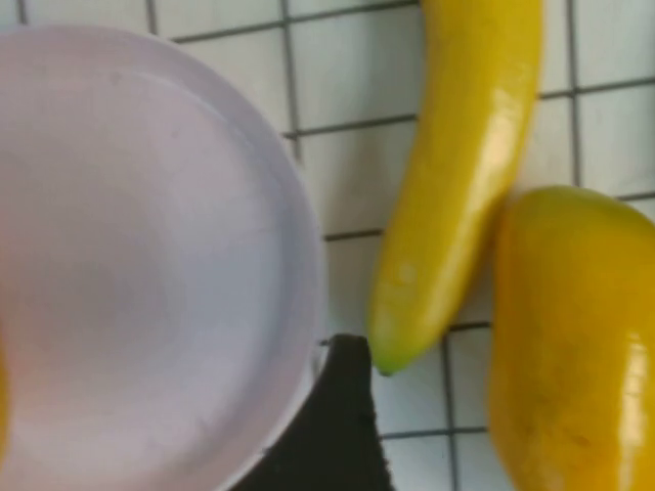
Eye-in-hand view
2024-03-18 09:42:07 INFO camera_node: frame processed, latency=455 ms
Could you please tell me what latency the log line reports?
The reported latency is 455 ms.

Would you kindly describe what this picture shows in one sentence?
A pale pinkish plate sits beside a yellow banana-shaped item and a larger rounded yellow-orange item on a white surface with dark grid lines, with a dark object at the bottom edge.

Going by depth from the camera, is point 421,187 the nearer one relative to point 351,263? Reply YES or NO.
YES

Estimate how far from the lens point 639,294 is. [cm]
16.5

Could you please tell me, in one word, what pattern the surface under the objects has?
Grid

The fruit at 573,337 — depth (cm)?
16.8

